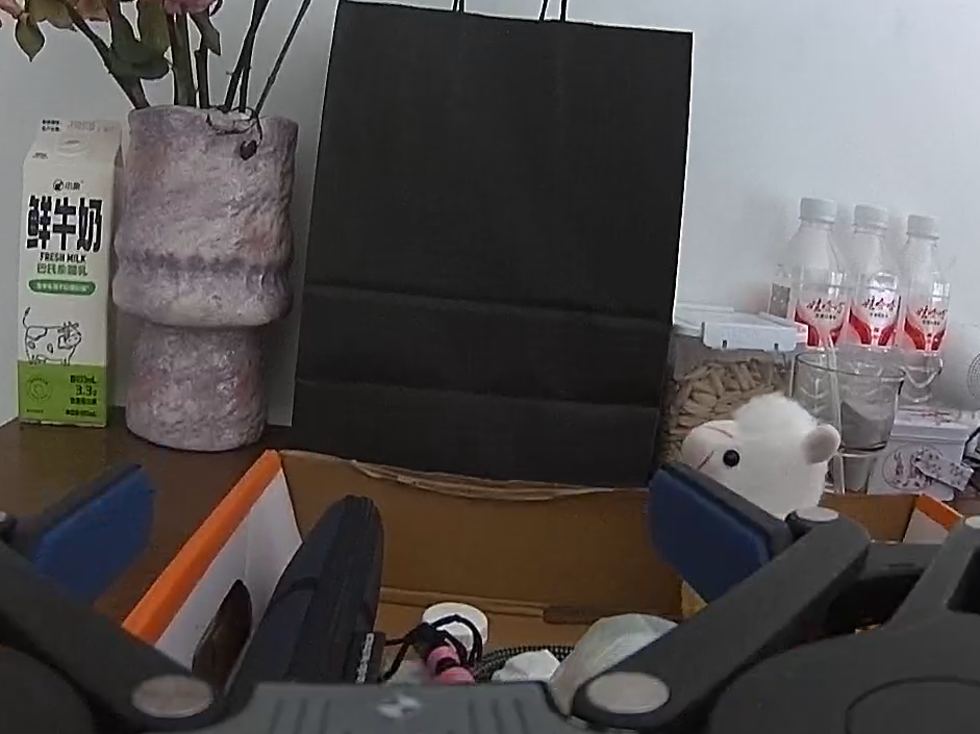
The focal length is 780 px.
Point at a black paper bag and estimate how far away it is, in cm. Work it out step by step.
Position in the image: (486, 325)
Edges: (309, 228), (675, 263)
Size in the image = √((675 - 309)² + (263 - 228)²) = 368 px
True size ≈ 25.1 cm
Depth = focal length · true size / size in the image = 780 · 25.1 / 368 = 53.2 cm
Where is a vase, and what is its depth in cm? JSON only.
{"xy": [202, 235], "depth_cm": 50.9}
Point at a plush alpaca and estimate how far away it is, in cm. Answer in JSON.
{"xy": [770, 452], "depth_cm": 28.2}
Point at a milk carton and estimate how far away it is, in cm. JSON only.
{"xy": [70, 165], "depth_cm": 53.7}
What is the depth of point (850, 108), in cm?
61.2
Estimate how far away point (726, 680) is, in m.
0.06
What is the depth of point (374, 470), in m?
0.35
